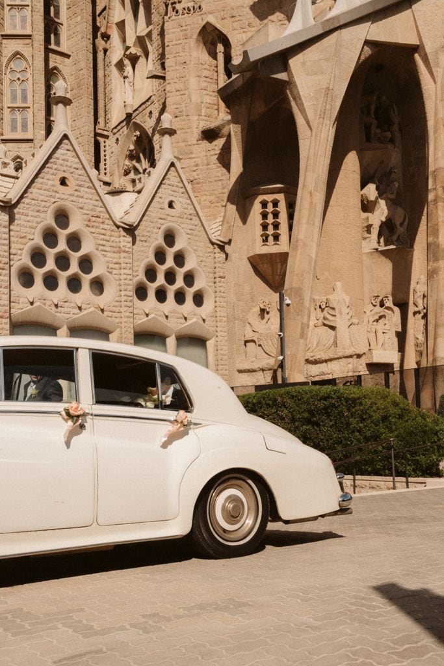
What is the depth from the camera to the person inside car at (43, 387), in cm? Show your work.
Edges: (24, 388), (62, 388)
Real size across the view ≈ 27.0 cm
Size in the image = 62 − 24 = 38 px
Focal length ≈ 820 px
Distance from the camera = focal length × real size ÷ size in the image = 820 × 27.0 ÷ 38 = 582.6 cm
